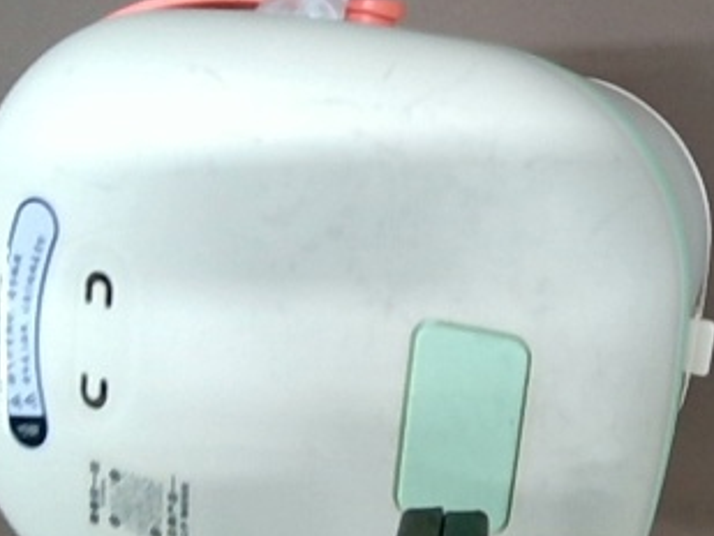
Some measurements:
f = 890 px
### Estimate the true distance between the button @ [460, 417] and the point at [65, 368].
3.7in

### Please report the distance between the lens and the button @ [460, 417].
7.5in

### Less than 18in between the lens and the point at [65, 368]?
Yes

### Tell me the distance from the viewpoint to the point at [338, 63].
7.5in

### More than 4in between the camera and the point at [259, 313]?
Yes

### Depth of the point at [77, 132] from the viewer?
8.3in

